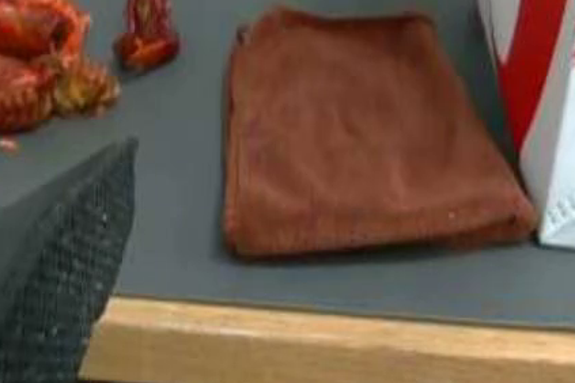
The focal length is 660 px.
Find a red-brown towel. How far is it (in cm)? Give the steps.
Pixel: (358, 141)
Opposite edges: (226, 132), (487, 132)
Size in pixels = 487 − 226 = 261 px
Real size ≈ 13.6 cm
Distance = focal length × real size ÷ size in pixels = 660 × 13.6 ÷ 261 = 34.4 cm
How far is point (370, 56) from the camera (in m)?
0.426
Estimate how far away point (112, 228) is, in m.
0.105
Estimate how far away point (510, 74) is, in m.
0.360
